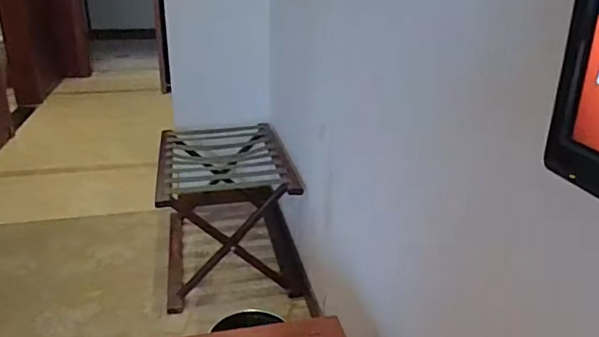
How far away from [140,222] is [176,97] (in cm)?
54.8

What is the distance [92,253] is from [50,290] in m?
0.229

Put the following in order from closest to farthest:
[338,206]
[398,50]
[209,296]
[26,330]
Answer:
[398,50] → [338,206] → [26,330] → [209,296]

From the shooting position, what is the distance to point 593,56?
1.036 feet

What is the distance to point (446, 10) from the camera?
1074 millimetres

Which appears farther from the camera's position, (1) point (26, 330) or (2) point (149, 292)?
(2) point (149, 292)

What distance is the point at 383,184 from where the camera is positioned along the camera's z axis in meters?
1.241

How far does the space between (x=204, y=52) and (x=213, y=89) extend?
0.157 m

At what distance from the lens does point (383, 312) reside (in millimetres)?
1147

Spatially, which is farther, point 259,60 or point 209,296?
point 259,60

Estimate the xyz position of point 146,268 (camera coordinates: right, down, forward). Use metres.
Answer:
(-0.588, 0.383, 1.945)

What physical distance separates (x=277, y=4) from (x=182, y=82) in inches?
19.49

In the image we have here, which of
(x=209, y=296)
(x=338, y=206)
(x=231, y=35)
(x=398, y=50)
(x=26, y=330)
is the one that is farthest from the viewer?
(x=231, y=35)

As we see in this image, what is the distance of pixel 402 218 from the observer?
1172 millimetres

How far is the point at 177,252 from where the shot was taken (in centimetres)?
200.9

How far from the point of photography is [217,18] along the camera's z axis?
6.618 feet

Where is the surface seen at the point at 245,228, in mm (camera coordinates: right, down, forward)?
(-179, 199, 1688)

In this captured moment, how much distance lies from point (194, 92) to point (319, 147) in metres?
0.844

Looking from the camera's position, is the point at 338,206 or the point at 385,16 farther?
the point at 338,206

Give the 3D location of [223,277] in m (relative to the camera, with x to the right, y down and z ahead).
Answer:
(-0.288, 0.414, 1.924)

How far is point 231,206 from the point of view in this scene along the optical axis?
2258 millimetres

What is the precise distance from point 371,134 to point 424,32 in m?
0.284

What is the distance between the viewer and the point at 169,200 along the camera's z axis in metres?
1.560
